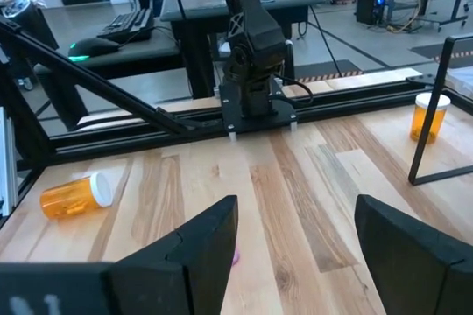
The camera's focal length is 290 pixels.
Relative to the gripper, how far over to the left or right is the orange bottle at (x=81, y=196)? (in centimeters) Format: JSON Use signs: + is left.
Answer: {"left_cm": 24.7}
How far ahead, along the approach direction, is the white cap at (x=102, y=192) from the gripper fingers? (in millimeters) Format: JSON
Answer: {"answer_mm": 225}
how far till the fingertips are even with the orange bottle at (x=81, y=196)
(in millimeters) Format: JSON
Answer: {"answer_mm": 214}
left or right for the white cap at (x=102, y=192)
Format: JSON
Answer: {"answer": "left"}
